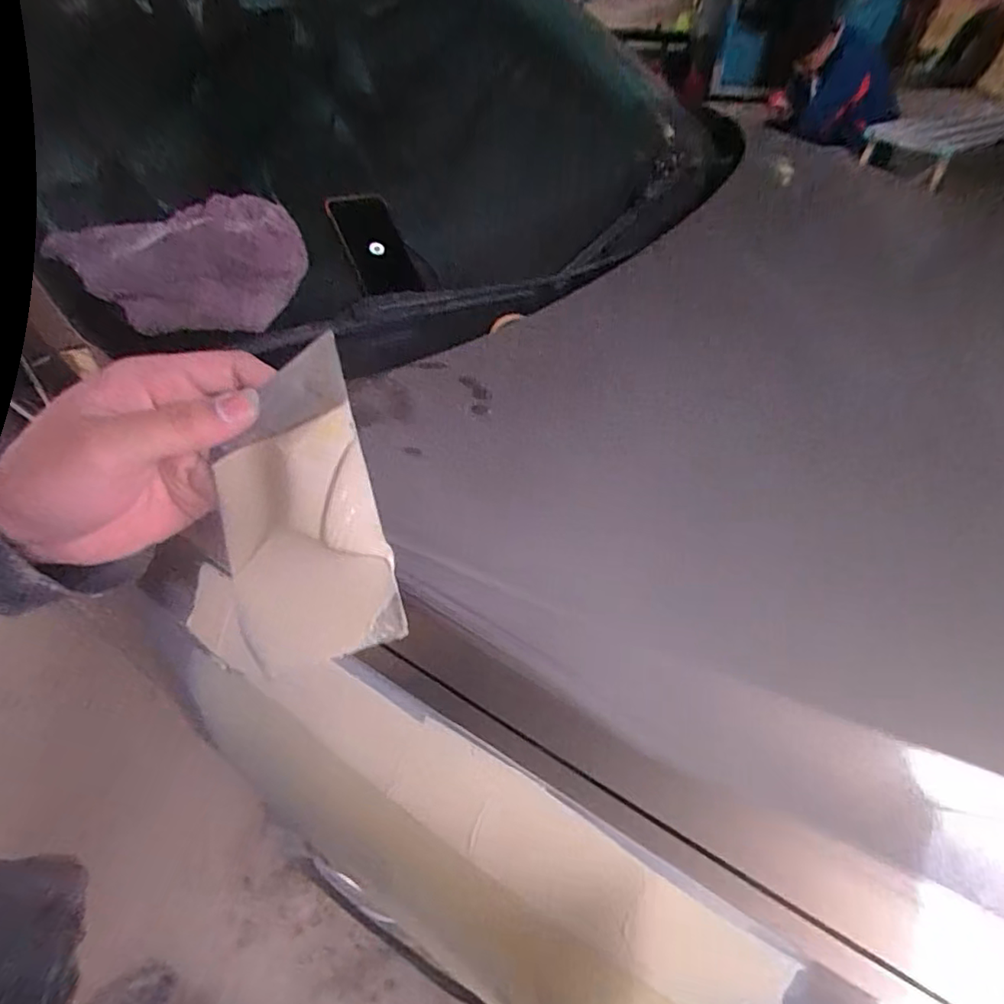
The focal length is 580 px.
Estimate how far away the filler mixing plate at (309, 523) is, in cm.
25.3
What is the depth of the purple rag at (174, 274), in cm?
62.1
